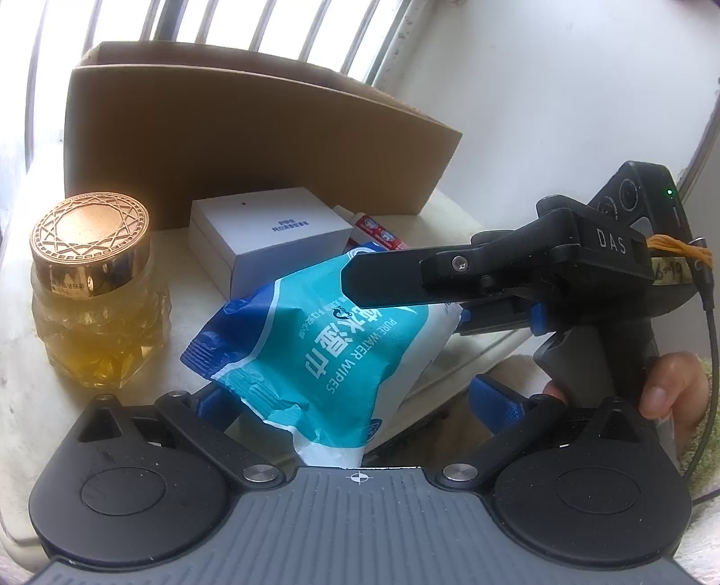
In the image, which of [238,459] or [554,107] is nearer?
[238,459]

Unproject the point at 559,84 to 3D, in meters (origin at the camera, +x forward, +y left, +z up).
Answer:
(0.537, -0.429, 0.463)

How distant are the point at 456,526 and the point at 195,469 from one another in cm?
5.3

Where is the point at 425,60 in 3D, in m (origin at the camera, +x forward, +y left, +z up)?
(0.781, -0.178, 0.671)

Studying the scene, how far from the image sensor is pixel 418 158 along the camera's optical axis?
10.13 inches

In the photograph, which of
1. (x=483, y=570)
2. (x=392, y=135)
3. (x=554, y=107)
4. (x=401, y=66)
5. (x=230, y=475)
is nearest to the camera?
(x=483, y=570)

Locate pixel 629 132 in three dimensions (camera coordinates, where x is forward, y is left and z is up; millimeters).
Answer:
(458, -535, 330)

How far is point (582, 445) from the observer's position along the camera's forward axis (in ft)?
0.206

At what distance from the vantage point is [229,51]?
12.13 inches

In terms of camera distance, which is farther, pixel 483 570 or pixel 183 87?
pixel 183 87

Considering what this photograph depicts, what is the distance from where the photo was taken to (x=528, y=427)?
0.255ft

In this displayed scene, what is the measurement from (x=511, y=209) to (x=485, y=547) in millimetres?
777

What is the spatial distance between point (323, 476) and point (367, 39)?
0.840 metres

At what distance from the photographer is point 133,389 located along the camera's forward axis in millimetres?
107

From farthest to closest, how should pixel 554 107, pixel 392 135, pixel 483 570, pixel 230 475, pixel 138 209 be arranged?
pixel 554 107 → pixel 392 135 → pixel 138 209 → pixel 230 475 → pixel 483 570

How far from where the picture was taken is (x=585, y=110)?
0.515m

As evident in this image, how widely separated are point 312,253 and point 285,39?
621mm

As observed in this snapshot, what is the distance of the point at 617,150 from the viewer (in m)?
0.491

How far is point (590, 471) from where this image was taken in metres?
0.053

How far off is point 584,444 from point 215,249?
165 millimetres

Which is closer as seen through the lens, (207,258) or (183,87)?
(183,87)

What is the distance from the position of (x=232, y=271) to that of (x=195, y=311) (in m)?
0.029

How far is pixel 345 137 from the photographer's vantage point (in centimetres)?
19.3
